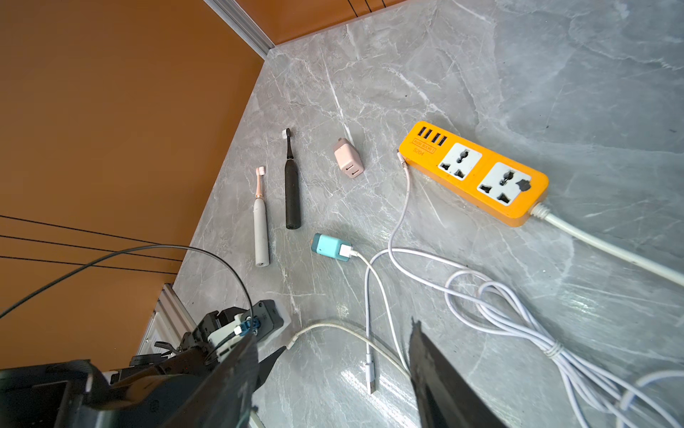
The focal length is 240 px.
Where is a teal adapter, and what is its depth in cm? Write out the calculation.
Location: (330, 246)
Edges: (312, 241), (349, 252)
Size in the image = √((349 − 312)² + (252 − 241)²) = 39 px
Actual size ≈ 5.9 cm
Distance = focal length × actual size / size in the image = 240 × 5.9 / 39 = 36.3 cm
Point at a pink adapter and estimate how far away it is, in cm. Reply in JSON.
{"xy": [347, 159], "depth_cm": 36.1}
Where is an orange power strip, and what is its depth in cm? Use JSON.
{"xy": [477, 174], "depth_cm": 25.8}
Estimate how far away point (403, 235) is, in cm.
31.9
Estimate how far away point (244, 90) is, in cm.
73.7
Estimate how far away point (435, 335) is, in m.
0.27
